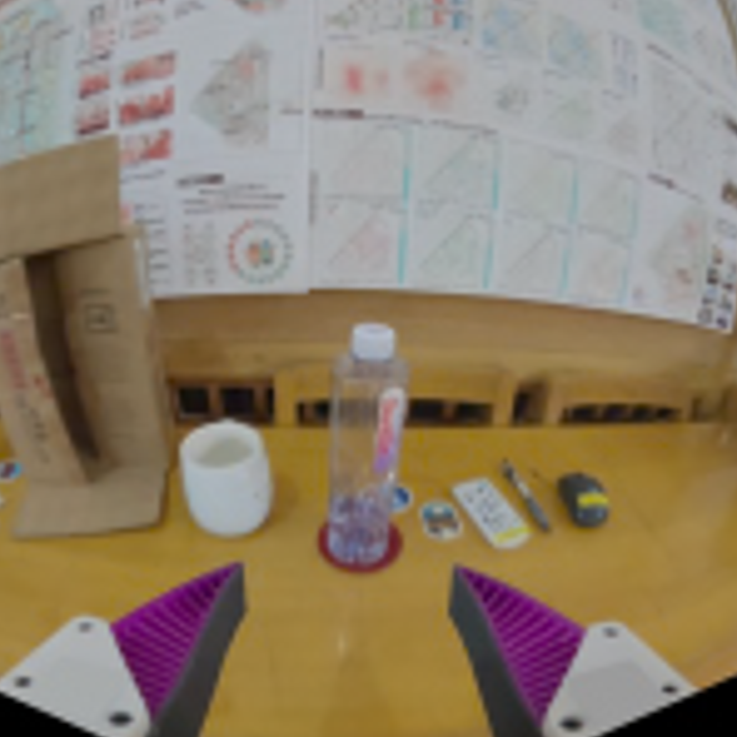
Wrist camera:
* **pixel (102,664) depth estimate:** 6.7 centimeters
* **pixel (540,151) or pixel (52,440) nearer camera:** Pixel (52,440)
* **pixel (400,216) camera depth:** 54.4 centimeters
